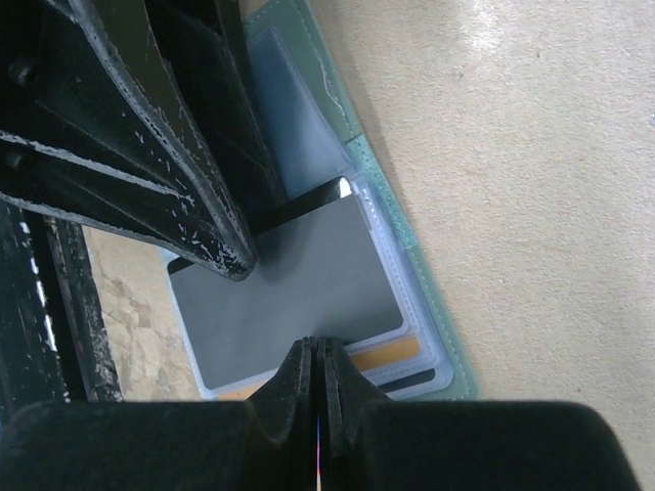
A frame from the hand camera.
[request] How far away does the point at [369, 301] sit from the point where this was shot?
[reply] around 0.158 m
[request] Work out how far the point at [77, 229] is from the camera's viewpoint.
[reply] around 0.221 m
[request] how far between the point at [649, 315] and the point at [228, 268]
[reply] around 0.133 m
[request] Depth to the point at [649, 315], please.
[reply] around 0.138 m
